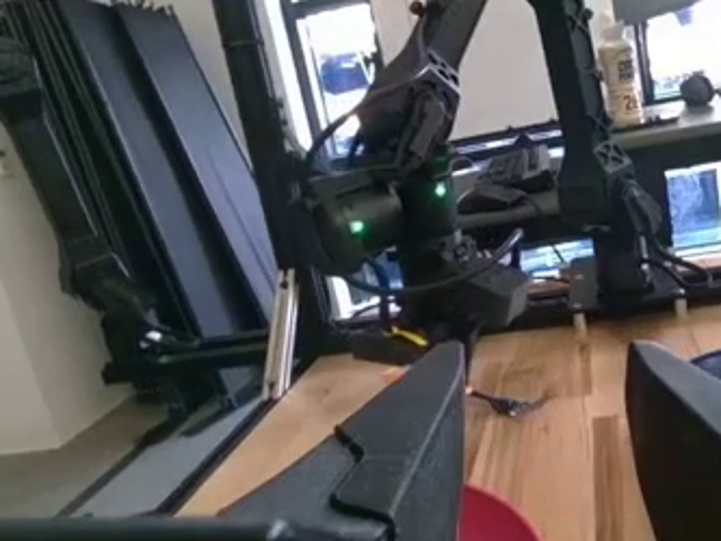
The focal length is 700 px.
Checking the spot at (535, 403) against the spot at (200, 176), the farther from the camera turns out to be the spot at (200, 176).
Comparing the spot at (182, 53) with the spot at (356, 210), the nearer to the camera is the spot at (356, 210).
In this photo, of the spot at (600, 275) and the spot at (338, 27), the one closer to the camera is the spot at (600, 275).
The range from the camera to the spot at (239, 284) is 3.45 m.
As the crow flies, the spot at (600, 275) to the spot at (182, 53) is 3.18 m.
